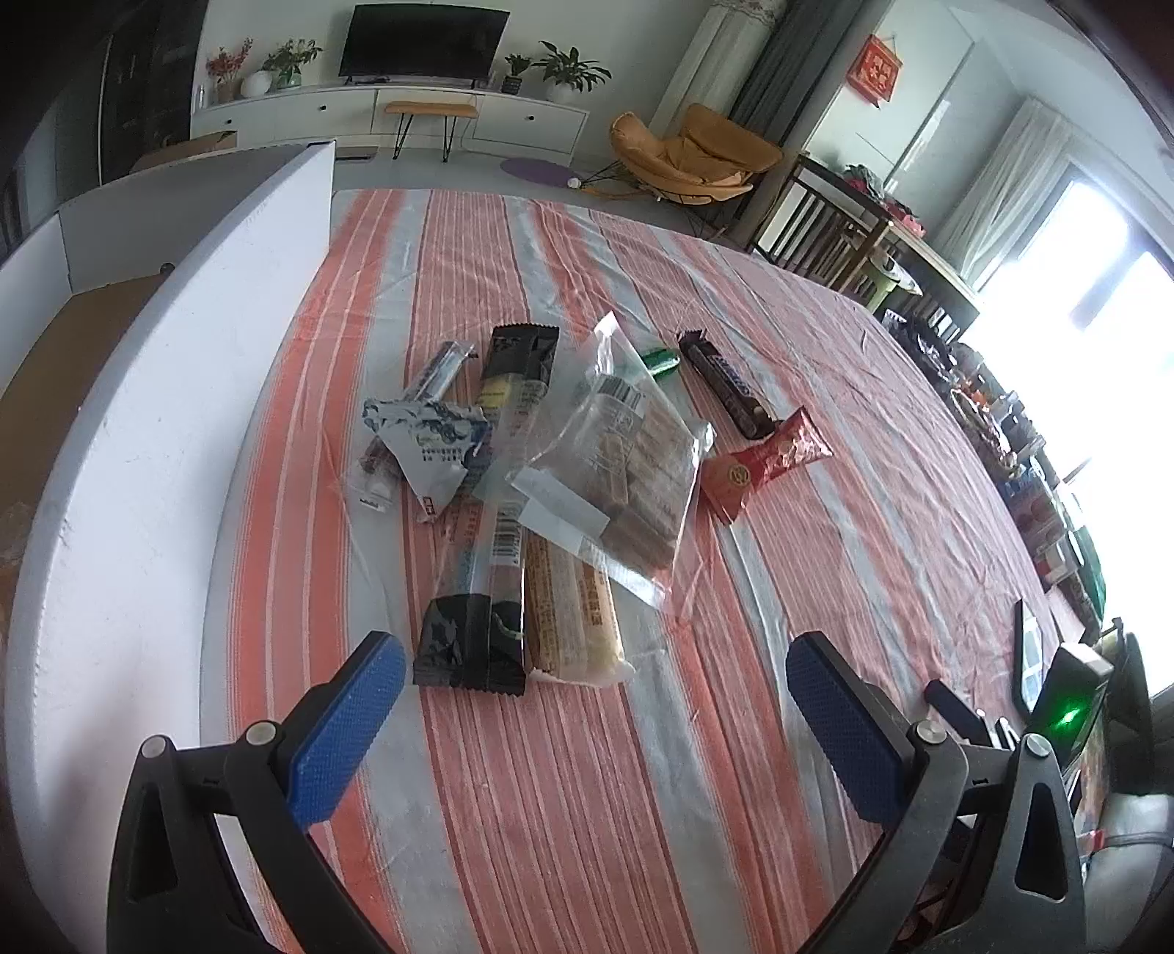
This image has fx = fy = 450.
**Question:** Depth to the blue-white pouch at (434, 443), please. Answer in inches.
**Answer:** Somewhere near 6.9 in.

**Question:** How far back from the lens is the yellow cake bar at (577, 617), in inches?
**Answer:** About 6.9 in.

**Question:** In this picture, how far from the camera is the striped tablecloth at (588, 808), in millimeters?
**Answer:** Roughly 150 mm.

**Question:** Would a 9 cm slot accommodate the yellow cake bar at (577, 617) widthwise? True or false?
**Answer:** true

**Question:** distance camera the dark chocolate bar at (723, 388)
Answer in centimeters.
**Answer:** Depth: 32.3 cm.

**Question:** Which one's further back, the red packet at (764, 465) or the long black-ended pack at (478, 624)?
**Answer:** The red packet is more distant.

